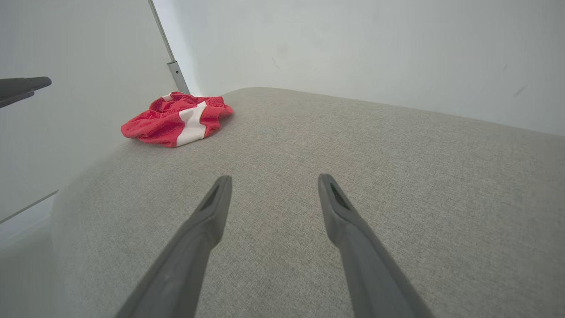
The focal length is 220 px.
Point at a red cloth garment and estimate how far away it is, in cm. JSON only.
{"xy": [179, 120], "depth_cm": 31.8}
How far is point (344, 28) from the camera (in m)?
0.482
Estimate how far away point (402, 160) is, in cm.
21.4
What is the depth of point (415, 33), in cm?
40.3
